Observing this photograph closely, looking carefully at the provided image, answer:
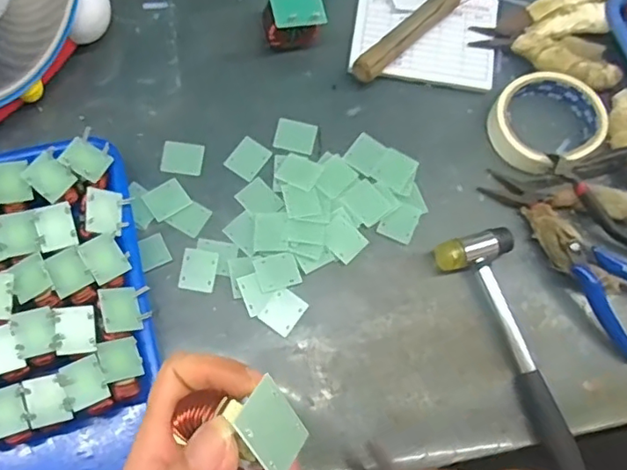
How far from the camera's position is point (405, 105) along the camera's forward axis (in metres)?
0.560

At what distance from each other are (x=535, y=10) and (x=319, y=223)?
1.012 feet

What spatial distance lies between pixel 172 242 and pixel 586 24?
43.0 cm

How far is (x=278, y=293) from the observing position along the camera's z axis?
1.543 feet

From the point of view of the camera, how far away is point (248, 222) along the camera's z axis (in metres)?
0.493

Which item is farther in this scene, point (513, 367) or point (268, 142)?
point (268, 142)

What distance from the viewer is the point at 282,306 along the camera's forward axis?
467 mm

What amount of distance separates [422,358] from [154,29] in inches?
15.54

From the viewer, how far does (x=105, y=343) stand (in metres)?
0.398

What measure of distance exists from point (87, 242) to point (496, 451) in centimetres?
35.7

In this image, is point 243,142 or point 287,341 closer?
point 287,341

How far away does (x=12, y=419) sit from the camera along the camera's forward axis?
367 mm

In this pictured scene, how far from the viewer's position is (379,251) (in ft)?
1.646

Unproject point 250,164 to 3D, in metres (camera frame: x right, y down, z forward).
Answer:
(-0.059, -0.060, 0.515)

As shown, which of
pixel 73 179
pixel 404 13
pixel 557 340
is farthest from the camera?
pixel 404 13

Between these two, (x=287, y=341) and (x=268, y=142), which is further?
(x=268, y=142)

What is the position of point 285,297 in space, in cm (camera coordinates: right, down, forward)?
(-2.5, 5.4, 47.0)

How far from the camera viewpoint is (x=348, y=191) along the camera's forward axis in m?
0.512

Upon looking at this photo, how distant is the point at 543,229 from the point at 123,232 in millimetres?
350

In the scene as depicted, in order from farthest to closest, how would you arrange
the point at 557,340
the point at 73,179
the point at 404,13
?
the point at 404,13, the point at 557,340, the point at 73,179

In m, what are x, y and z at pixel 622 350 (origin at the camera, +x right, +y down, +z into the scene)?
(0.251, 0.100, 0.497)

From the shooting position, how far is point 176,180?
50.1 centimetres

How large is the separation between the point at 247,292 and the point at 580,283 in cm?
27.4
